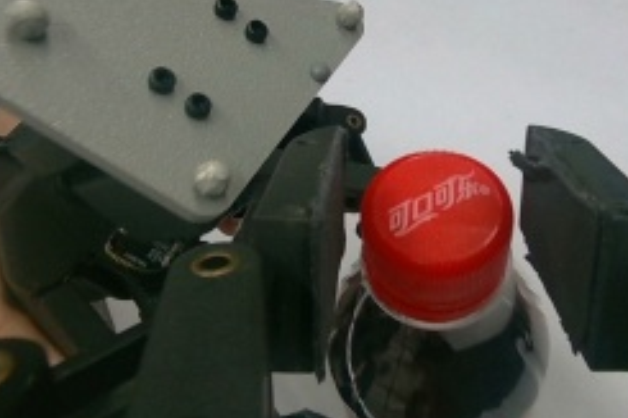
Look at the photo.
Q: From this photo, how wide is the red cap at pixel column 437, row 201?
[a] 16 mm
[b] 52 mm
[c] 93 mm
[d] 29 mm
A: d
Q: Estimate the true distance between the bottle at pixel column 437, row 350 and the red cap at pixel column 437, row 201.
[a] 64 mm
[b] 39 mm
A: b
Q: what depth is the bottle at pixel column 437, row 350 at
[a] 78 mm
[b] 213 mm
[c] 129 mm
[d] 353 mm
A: c
